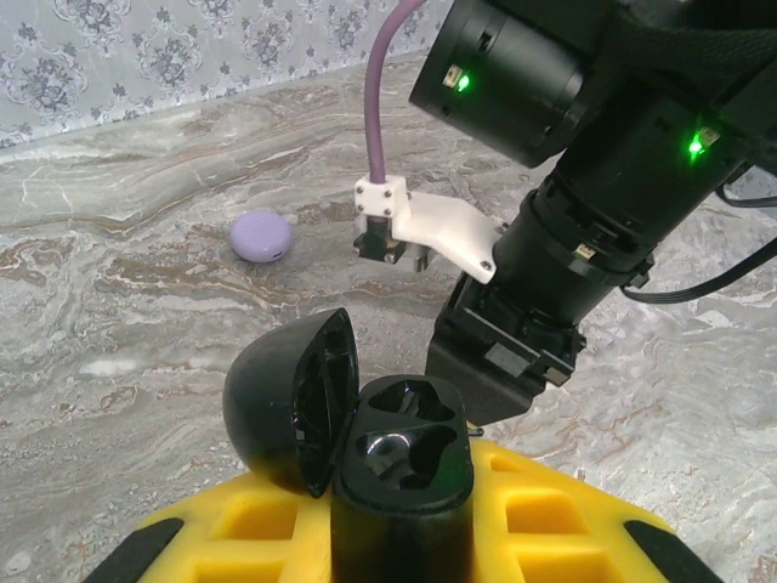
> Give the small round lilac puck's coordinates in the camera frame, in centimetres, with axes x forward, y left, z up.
38.6, 10.8, 4.6
